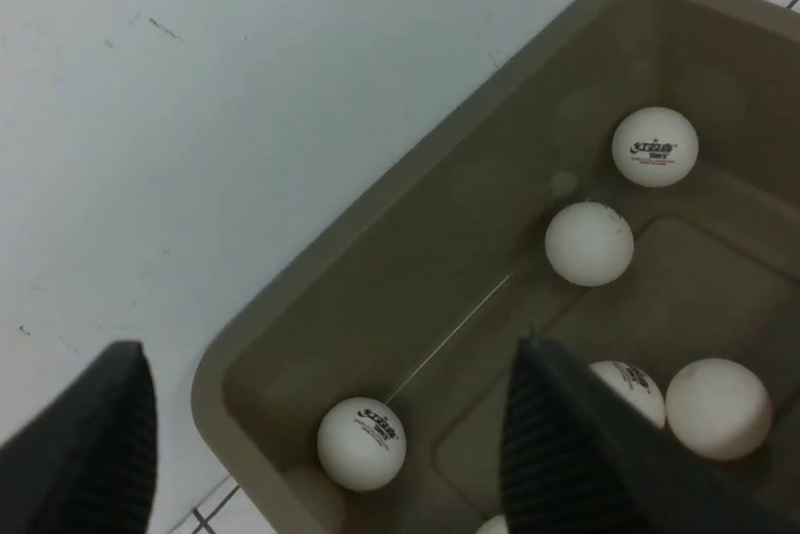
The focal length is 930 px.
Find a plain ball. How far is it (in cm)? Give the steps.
Position in the image: (587, 240)
Endpoints: (545, 244), (633, 244)
Span in the image = 633 - 545 = 88 px
Physical span: about 3.9 cm
Distance from the camera = focal length * physical span / span in the image = 930 * 3.9 / 88 = 41.2 cm
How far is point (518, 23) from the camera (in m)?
0.431
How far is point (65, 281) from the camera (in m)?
0.340
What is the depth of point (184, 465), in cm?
43.2
